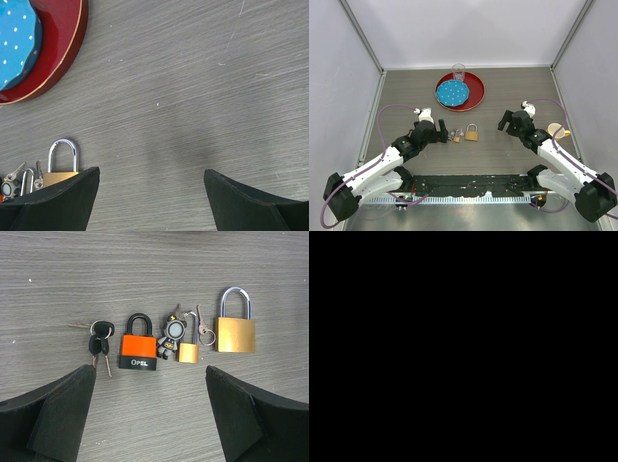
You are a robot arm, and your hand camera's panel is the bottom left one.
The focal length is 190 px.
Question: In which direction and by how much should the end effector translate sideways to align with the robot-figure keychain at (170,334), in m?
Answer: Probably 0.024m to the right.

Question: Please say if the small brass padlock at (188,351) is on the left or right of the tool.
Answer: Right, as far as I can tell.

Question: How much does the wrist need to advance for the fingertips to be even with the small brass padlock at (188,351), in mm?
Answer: 78mm from the fingertips.

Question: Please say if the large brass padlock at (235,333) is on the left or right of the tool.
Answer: Confirmed: right.

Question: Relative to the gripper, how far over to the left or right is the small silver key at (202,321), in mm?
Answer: It comes to 73mm to the right.

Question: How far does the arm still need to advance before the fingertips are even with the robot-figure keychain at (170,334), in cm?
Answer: The robot-figure keychain at (170,334): 8.7cm.

